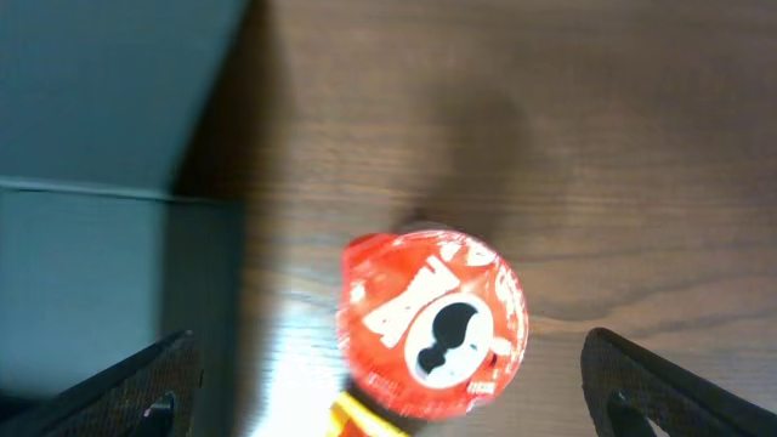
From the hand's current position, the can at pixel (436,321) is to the right.
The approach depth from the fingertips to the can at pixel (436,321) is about 0.044 meters.
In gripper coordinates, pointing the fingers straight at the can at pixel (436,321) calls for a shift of 0.019 meters to the right and 0.024 meters down.
